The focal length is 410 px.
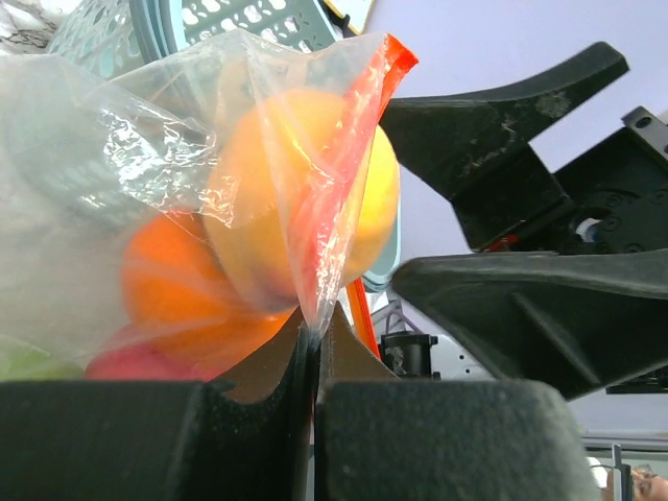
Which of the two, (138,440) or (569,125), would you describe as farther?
(569,125)

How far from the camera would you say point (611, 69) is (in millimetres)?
177

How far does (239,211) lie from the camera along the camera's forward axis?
0.125 m

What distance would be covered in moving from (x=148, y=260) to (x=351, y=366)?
0.087m

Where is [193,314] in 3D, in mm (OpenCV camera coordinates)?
(-48, 19, 135)

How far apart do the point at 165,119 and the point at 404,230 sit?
744mm

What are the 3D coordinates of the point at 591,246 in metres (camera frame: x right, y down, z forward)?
(0.112, -0.004, 0.179)

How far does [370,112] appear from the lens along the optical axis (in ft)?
0.405

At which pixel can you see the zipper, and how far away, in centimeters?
(344,157), 11.7 centimeters

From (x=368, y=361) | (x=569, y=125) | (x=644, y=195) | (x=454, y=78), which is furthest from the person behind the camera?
(x=454, y=78)

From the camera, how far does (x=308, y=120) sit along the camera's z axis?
12.5 centimetres

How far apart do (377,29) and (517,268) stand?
0.894 metres

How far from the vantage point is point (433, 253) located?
849 millimetres

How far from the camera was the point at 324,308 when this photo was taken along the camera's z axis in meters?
0.106

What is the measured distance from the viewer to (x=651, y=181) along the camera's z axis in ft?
0.566

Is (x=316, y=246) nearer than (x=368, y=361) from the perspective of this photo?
No

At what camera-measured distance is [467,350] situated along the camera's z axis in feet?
0.438

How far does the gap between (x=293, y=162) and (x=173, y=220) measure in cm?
4.8
